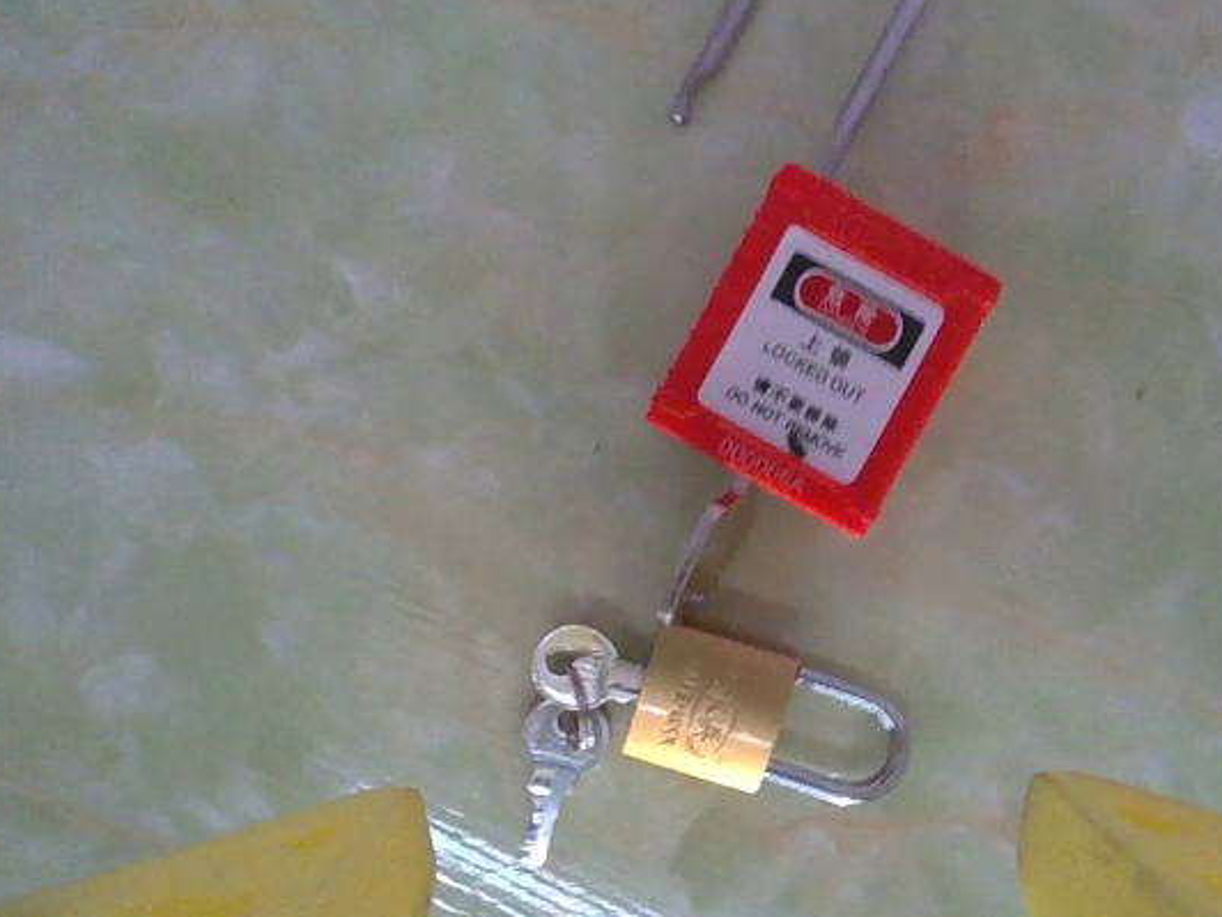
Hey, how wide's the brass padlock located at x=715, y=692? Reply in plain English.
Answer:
Around 2.4 cm across.
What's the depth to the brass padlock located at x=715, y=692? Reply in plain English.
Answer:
Estimated at 15.0 cm.
